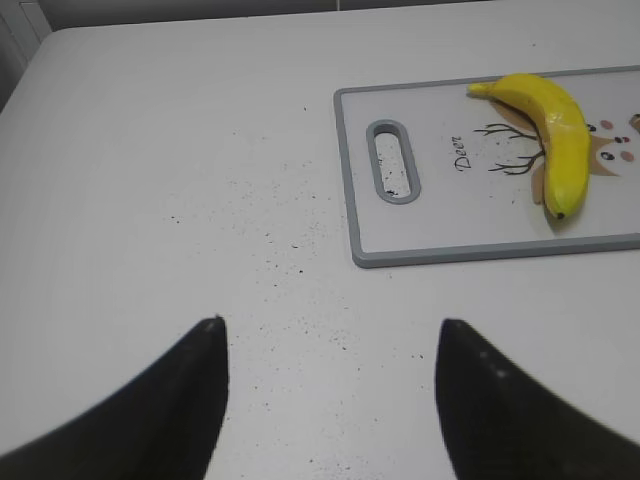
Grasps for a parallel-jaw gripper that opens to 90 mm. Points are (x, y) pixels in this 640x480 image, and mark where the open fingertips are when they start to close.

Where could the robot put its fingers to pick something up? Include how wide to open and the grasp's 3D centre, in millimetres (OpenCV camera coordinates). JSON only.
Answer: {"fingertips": [[518, 146], [592, 131]], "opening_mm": 73, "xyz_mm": [214, -79, 455]}

